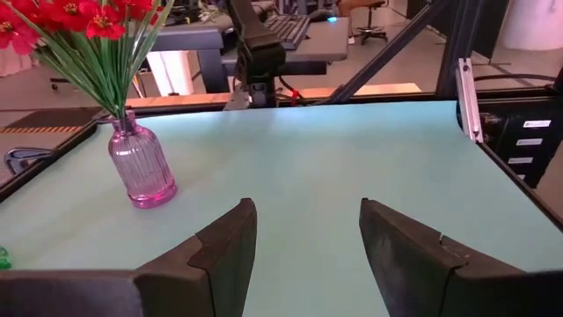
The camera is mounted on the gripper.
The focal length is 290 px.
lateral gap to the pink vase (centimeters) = left 20.1
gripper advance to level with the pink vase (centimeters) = 24.7
